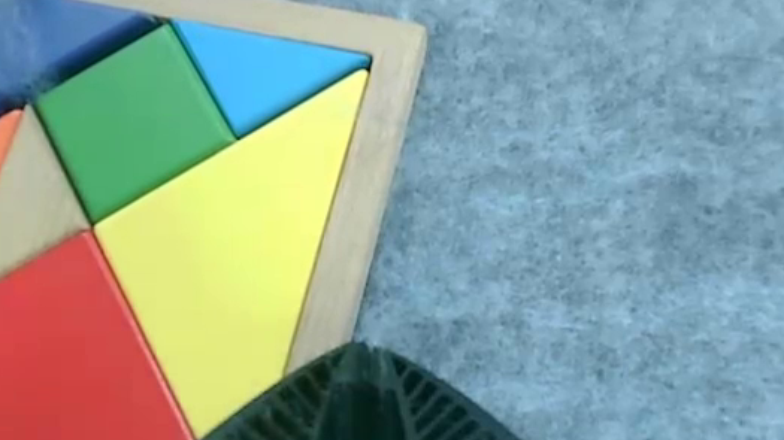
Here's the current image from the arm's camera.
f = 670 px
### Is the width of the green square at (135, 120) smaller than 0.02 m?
no

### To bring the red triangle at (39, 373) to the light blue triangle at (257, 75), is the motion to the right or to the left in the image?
right

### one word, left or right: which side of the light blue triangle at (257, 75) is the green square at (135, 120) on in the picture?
left

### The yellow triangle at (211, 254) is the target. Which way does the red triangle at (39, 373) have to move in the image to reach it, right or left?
right

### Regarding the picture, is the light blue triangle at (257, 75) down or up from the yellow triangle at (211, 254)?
up

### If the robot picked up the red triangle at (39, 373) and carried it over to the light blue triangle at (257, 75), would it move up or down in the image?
up

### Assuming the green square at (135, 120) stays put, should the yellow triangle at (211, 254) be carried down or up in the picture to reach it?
up

